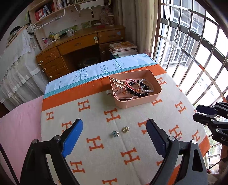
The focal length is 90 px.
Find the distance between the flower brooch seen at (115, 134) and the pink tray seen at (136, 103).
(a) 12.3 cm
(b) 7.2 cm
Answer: (a)
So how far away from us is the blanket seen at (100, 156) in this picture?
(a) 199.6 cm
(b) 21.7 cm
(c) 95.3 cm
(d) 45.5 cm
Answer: (b)
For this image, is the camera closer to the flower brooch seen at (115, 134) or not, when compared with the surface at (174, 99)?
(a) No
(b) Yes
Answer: (b)
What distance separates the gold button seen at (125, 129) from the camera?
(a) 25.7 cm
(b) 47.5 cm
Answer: (a)
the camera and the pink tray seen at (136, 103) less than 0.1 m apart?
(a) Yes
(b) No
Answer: (b)
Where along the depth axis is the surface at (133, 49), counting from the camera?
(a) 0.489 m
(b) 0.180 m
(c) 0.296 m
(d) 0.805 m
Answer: (d)
